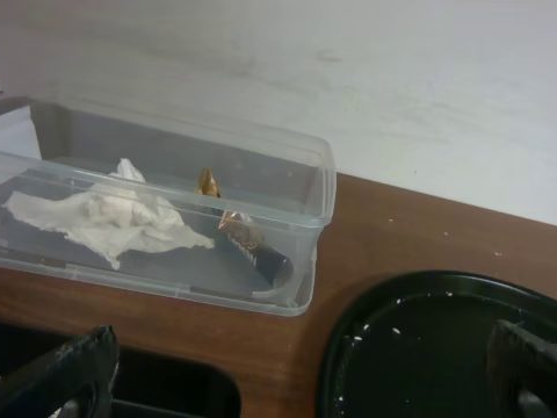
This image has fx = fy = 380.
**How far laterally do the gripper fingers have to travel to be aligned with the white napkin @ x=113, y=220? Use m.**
0.158 metres left.

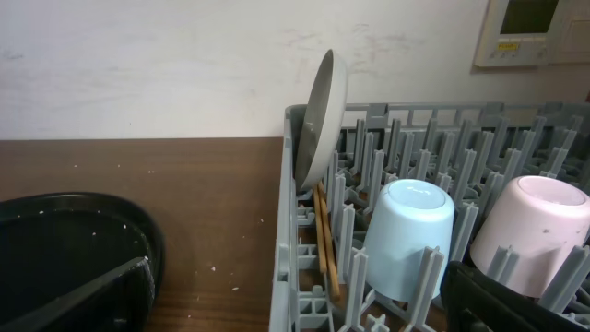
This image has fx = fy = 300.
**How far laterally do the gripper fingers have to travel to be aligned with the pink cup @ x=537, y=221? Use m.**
0.188 metres right.

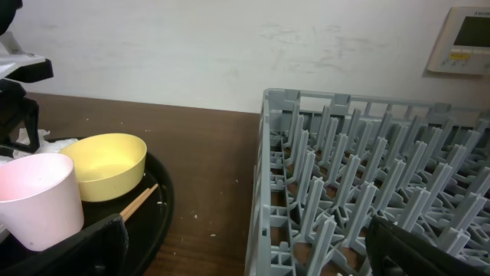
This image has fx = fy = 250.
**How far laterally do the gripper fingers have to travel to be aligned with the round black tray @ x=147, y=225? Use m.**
0.117 metres left.

